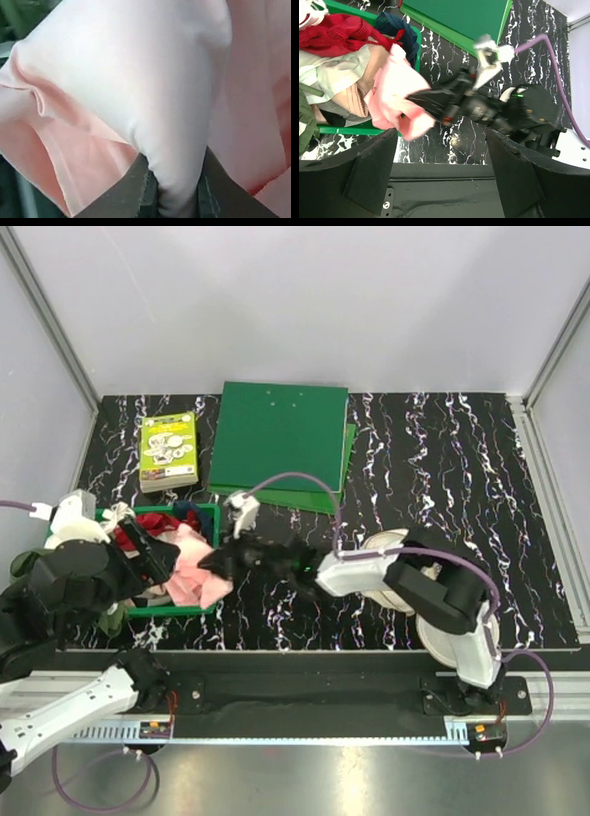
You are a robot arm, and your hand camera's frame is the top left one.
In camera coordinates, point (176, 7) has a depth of one hundred twenty-seven millimetres.
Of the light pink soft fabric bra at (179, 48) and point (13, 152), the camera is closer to the light pink soft fabric bra at (179, 48).
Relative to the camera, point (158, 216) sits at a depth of one hundred seven millimetres.
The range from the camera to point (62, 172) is one hundred forty-eight millimetres.
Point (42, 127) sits one hundred forty-nine millimetres from the camera.
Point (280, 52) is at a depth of one hundred forty-four millimetres.
